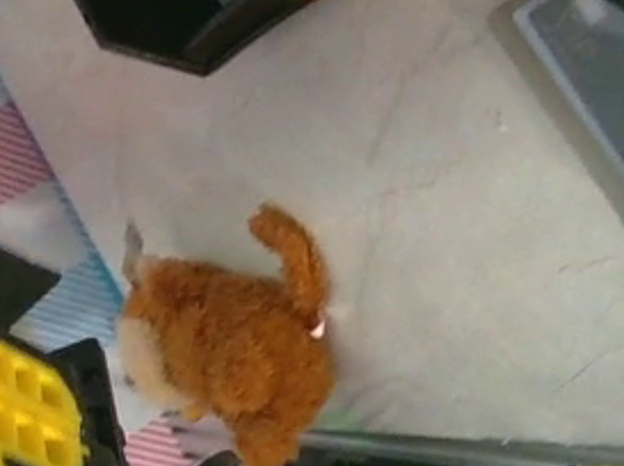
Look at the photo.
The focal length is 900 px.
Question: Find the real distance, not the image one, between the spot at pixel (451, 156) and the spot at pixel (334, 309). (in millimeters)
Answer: That's roughly 169 millimeters.

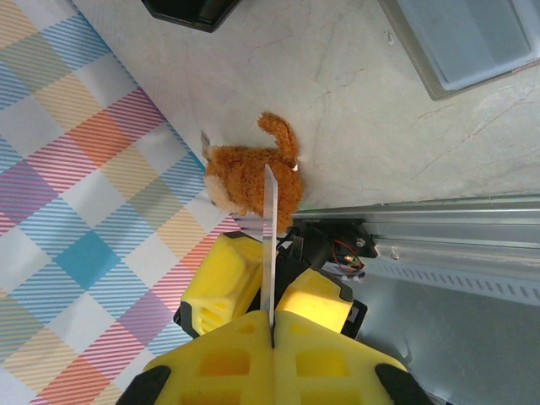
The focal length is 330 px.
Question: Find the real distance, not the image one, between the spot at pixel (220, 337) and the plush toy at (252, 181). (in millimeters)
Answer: That's roughly 372 millimeters.

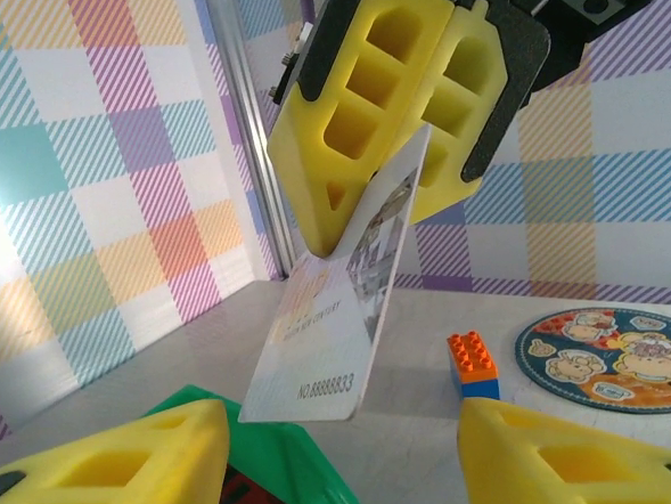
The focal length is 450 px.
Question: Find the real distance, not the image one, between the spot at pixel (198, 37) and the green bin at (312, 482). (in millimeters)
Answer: That's roughly 728 millimeters.

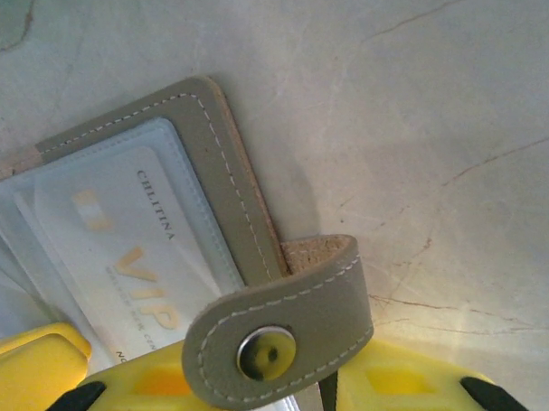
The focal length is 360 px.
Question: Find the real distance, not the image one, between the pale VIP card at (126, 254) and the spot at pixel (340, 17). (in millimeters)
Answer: That's roughly 75 millimeters.

